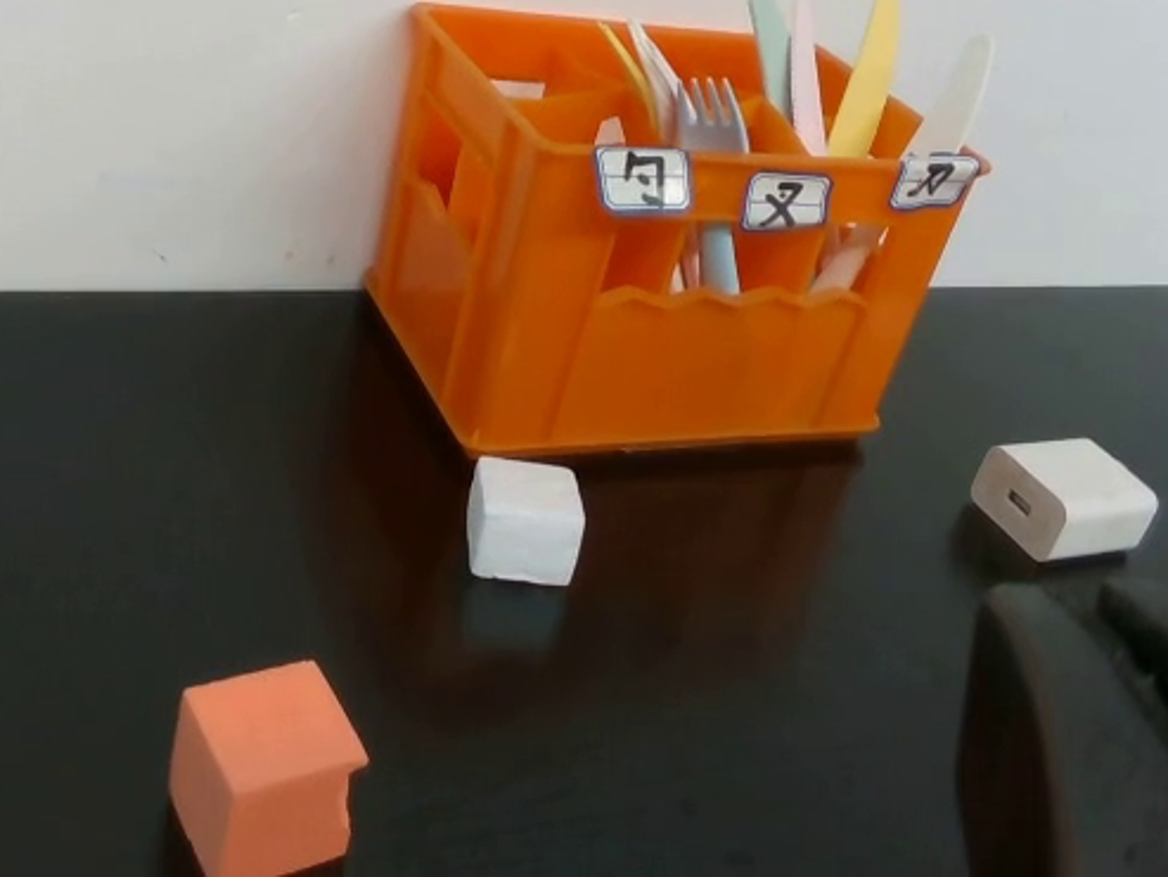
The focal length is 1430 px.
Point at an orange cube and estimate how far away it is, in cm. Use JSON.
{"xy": [266, 745], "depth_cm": 36.5}
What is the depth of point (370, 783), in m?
0.407
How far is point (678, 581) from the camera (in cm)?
52.6
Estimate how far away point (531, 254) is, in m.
0.501
